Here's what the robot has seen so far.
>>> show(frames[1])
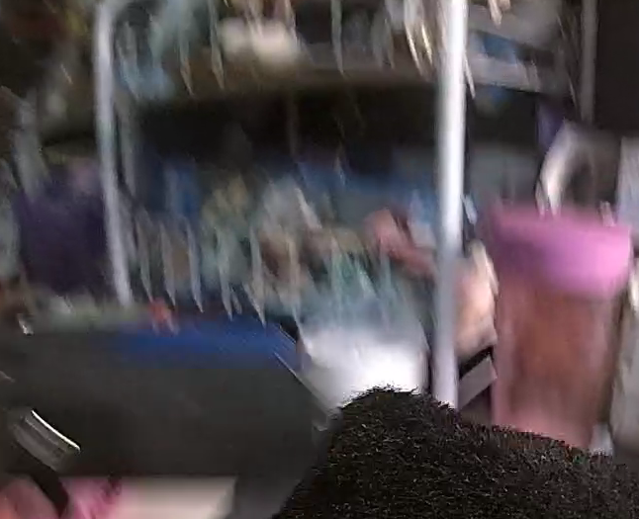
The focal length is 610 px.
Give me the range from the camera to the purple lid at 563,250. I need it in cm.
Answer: 25.8
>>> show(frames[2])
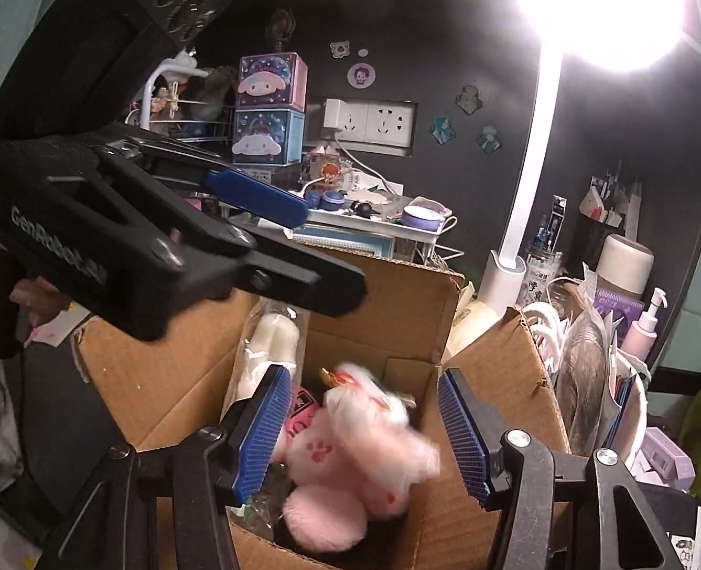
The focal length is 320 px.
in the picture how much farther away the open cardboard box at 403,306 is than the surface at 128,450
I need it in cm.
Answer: 14.9
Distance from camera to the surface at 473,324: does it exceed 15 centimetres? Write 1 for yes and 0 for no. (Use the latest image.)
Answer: 1
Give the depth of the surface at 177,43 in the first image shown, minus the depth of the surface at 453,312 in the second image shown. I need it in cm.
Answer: 27.3
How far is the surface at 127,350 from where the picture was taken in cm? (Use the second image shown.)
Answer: 11.6
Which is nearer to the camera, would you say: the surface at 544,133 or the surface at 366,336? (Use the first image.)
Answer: surface at 366,336
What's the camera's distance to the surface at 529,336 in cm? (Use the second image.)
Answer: 15.1
